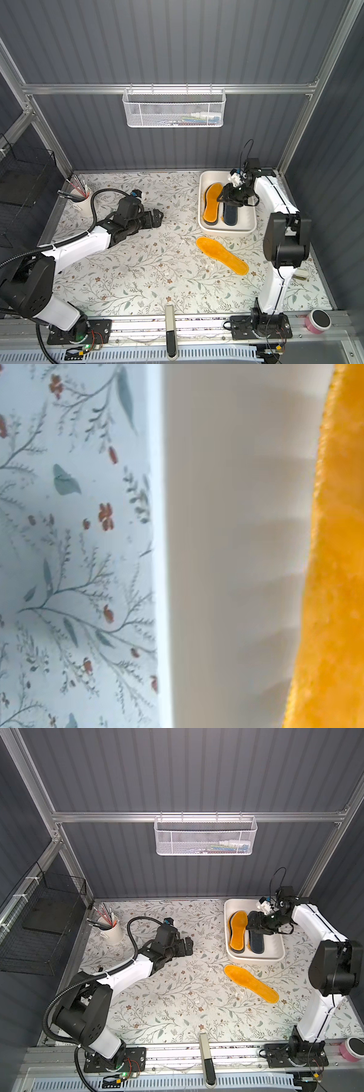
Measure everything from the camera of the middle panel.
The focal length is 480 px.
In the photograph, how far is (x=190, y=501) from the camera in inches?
6.38

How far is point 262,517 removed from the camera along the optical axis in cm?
17.9

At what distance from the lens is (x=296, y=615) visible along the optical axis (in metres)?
0.197

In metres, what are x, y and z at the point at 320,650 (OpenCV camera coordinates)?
(0.045, 0.032, 0.154)

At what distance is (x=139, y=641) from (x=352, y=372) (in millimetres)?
220

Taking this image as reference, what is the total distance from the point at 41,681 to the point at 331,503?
0.346 meters

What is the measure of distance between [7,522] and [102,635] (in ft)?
0.413

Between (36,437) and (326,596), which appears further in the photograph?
(36,437)

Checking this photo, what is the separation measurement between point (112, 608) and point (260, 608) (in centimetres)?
16.4

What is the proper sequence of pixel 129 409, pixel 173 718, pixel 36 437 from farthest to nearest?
pixel 36 437 → pixel 129 409 → pixel 173 718

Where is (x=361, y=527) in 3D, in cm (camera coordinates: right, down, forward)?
(5.2, -0.6, 13.6)

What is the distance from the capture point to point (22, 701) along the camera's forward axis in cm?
47.1

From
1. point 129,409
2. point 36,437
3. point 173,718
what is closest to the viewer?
point 173,718

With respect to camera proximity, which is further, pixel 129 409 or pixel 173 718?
pixel 129 409

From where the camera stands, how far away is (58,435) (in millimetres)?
345

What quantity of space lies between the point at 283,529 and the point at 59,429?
20.0 cm

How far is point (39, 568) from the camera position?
400mm

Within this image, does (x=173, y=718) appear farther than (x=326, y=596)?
Yes

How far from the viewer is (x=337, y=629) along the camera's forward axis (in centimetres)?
14.7

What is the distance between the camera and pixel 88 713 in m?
0.385

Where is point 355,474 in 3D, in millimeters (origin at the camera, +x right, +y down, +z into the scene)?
(51, -21, 137)

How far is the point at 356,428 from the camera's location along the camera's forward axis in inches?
5.34
